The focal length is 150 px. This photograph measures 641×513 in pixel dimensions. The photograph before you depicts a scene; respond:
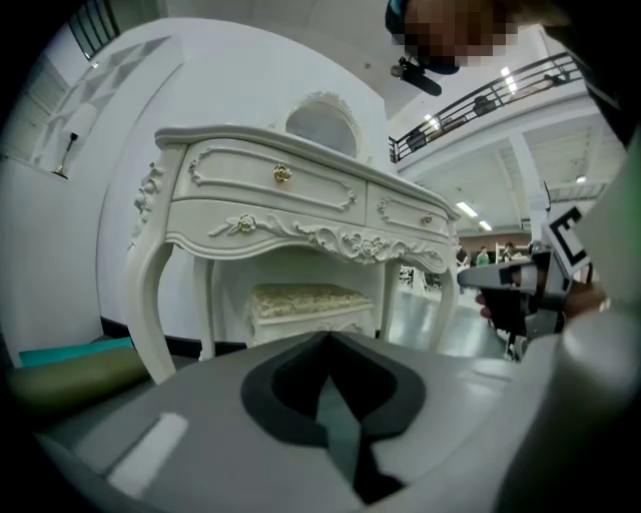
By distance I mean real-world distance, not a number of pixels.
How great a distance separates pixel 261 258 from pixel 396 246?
52.1cm

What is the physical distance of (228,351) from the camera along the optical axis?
56.1 cm

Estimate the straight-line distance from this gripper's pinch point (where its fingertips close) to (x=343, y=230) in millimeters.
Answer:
226

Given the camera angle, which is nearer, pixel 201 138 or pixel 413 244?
pixel 201 138

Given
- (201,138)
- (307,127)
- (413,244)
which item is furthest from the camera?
(307,127)

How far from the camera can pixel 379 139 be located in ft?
2.79

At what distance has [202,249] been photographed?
19.6cm

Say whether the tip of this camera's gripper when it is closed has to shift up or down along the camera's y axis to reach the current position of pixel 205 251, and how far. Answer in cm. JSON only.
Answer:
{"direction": "up", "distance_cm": 5.9}

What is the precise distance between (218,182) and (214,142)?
0.276 feet

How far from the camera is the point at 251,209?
22.6 cm

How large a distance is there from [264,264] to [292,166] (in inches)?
18.31

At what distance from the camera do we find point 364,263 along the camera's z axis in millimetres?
329

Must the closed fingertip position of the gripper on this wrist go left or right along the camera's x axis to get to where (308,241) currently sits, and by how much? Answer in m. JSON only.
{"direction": "left", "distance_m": 0.035}

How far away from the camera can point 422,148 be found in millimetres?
2291

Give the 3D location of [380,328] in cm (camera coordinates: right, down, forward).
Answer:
(35.4, 45.4, 86.0)

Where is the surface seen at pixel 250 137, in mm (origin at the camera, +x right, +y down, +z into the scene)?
(-129, -210, 211)

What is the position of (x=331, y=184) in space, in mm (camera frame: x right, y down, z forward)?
(15, -149, 298)

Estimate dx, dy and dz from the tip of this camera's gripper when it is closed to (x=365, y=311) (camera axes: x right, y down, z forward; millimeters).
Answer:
(123, 121, 340)

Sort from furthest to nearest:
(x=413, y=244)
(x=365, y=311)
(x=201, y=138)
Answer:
(x=365, y=311), (x=413, y=244), (x=201, y=138)

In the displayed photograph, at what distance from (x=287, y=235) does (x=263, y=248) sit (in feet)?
0.15

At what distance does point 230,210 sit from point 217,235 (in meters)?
0.04

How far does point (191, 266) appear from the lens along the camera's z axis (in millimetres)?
512

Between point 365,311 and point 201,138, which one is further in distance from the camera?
point 365,311

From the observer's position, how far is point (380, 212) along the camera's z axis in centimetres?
34.9

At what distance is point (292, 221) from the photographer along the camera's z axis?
260 millimetres

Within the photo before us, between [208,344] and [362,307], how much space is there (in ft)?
1.99

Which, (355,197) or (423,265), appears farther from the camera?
(423,265)
